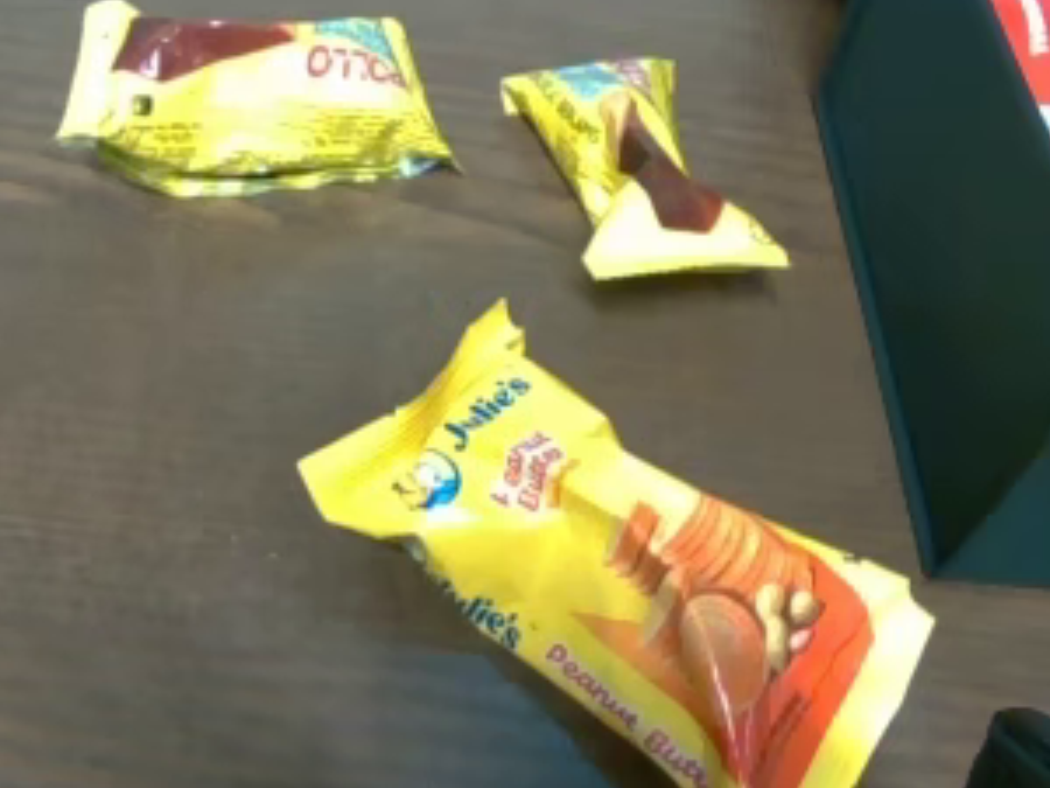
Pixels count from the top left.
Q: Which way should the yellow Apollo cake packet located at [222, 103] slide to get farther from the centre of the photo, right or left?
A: left
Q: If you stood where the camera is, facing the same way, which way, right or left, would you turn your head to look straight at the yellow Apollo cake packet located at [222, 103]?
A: left
